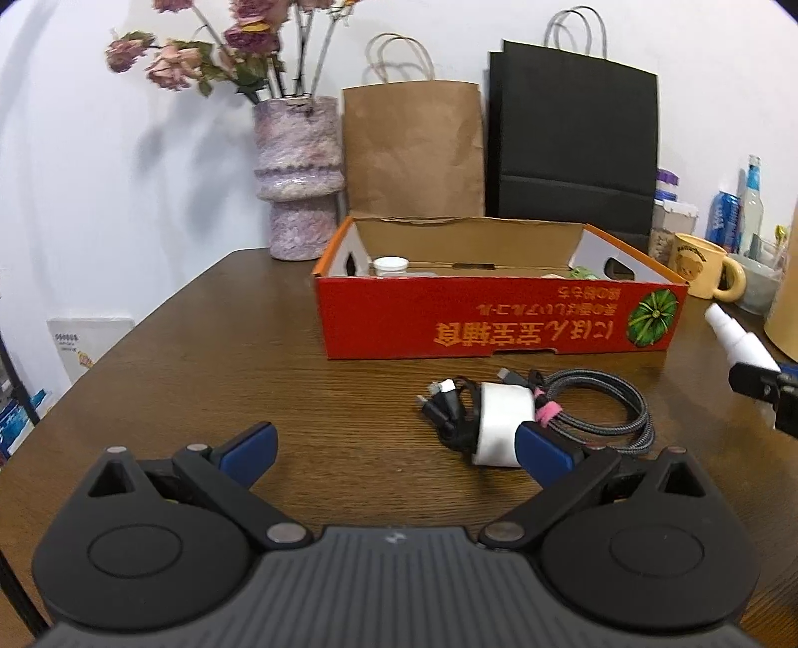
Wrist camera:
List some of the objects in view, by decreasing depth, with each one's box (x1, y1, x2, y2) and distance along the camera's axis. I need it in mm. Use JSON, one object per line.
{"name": "brown paper bag", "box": [343, 34, 484, 218], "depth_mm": 496}
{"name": "pink stone vase", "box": [254, 97, 345, 261], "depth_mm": 462}
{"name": "white round container", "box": [373, 256, 409, 277], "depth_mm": 452}
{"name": "black paper bag", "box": [486, 41, 658, 250], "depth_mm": 426}
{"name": "yellow mug", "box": [669, 234, 747, 302], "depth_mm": 405}
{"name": "dried pink flower", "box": [224, 25, 281, 53], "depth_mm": 316}
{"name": "dried pink flower", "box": [147, 41, 202, 90], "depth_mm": 305}
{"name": "red cardboard box", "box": [314, 216, 688, 359], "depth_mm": 263}
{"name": "gray braided cable", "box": [543, 369, 655, 455], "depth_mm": 204}
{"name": "white power adapter", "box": [472, 382, 535, 468], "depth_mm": 177}

